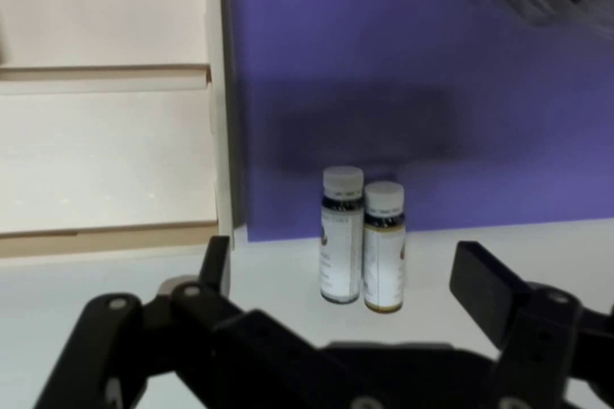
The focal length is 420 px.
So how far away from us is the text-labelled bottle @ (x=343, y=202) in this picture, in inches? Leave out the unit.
9.2

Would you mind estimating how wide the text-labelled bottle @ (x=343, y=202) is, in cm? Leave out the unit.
2.4

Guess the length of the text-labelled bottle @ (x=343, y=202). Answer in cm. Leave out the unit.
8.5

